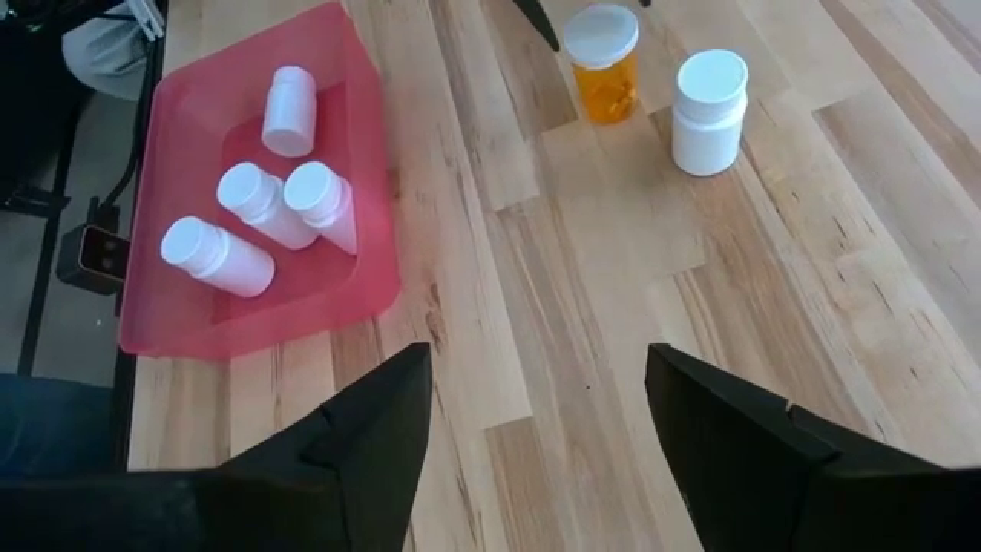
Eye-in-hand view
Query: Looking at this shot, are the fingertips on the left side of the white bottle at (713, 74)?
Result: yes
Query: From the camera's perspective, does the white cap at (601, 32) sit right or left of the hand?
Result: right
